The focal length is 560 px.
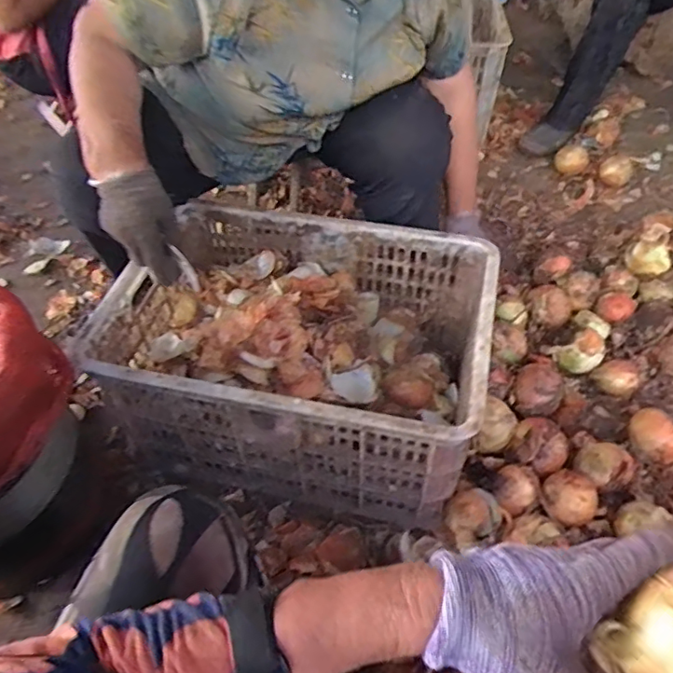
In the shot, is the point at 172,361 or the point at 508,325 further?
the point at 508,325

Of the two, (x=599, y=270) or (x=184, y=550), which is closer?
(x=184, y=550)

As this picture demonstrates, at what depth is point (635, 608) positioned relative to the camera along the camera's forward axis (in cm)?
27.8

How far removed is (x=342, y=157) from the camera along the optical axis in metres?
0.871

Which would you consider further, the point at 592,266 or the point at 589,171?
the point at 589,171

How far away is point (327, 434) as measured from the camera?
0.710 meters

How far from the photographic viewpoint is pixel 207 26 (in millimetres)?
707

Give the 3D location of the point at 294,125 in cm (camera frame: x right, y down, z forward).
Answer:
(-6.3, -31.4, 82.6)

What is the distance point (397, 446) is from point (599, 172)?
986 millimetres

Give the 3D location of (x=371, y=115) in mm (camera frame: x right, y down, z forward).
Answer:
(49, -309, 777)

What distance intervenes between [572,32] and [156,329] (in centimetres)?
151.0

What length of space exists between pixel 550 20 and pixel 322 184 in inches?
45.82

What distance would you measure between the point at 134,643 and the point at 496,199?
122.7cm

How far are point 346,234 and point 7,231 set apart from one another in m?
0.856

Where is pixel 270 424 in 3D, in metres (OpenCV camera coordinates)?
(-0.085, 0.114, 0.723)

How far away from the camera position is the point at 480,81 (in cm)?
130.9

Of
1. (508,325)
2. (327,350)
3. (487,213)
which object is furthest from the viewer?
(487,213)

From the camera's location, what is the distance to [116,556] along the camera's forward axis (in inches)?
16.09

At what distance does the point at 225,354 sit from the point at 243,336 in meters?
0.040

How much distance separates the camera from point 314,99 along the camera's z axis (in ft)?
2.585

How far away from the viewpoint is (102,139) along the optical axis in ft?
2.243

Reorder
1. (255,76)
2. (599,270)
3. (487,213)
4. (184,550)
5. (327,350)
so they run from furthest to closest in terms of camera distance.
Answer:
(487,213), (599,270), (327,350), (255,76), (184,550)

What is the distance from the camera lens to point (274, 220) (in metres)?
0.893
